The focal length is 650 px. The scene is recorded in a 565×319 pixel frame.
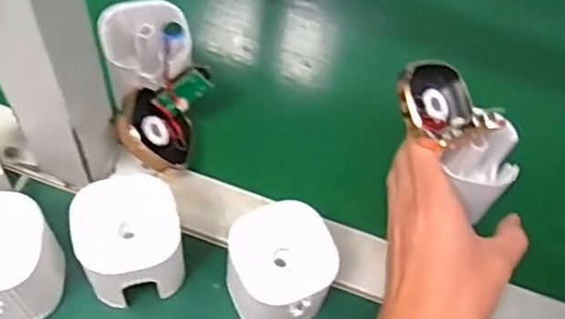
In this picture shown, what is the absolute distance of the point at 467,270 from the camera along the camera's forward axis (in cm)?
35.4

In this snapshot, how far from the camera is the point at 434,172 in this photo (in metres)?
0.382

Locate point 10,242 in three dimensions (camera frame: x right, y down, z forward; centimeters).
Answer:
(-14.2, 4.3, 34.9)

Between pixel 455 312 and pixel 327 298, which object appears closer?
pixel 455 312

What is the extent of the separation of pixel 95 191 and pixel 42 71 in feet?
0.239

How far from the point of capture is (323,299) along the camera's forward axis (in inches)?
15.82

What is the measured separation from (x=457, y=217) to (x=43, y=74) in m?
0.232

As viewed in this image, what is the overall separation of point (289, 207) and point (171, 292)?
95 mm

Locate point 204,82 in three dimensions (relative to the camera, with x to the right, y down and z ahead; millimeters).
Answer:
(-50, -50, 426)

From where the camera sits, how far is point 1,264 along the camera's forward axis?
34.2 cm

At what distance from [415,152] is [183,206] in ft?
0.503

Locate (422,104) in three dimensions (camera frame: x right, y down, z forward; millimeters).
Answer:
(85, -33, 391)

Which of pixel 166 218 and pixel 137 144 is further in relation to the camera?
pixel 137 144

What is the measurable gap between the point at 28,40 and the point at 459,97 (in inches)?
10.12

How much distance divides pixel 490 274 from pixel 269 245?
0.124 m

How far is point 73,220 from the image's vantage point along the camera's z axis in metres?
0.356

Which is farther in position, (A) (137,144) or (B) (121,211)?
(A) (137,144)

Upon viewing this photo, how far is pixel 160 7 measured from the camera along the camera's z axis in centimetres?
44.1

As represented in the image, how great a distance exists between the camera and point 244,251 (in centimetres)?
35.6

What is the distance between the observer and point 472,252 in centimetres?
36.0

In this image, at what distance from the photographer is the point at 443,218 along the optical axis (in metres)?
0.363
